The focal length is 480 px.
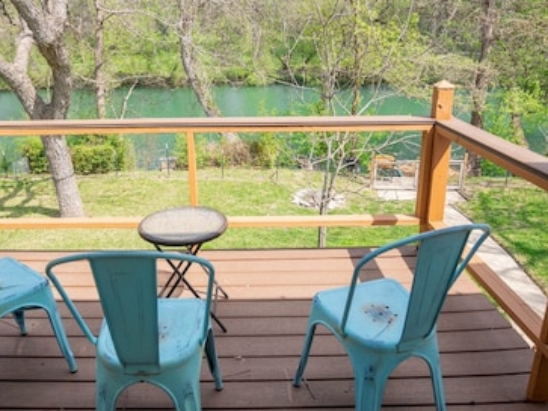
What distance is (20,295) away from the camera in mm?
1943

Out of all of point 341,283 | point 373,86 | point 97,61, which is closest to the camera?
point 341,283

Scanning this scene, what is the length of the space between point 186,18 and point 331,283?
8.77m

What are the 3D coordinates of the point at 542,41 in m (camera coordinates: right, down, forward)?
(5.97, -3.67, 10.77)

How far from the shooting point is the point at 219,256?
10.5ft

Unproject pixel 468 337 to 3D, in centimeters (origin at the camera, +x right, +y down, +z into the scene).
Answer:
(92, 62, 241)

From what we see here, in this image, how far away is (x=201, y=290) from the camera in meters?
2.83

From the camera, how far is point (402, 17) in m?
7.69

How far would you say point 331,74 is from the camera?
5923mm

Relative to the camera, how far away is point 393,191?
1042cm

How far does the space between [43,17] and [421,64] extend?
5484 mm

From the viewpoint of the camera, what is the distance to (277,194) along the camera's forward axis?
32.9 feet

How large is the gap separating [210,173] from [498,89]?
7.90 meters

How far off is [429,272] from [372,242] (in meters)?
6.68

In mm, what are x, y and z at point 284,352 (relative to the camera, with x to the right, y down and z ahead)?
(43, 661, 2272)

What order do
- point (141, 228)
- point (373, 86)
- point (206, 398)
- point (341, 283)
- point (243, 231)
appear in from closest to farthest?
point (206, 398) < point (141, 228) < point (341, 283) < point (373, 86) < point (243, 231)

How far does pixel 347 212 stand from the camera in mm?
8758

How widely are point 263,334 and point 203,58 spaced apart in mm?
9337

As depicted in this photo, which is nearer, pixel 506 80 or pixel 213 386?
pixel 213 386

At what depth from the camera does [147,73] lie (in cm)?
1340

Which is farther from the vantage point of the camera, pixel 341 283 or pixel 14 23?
pixel 14 23

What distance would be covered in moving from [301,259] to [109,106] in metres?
11.4

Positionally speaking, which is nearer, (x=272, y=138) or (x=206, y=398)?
(x=206, y=398)
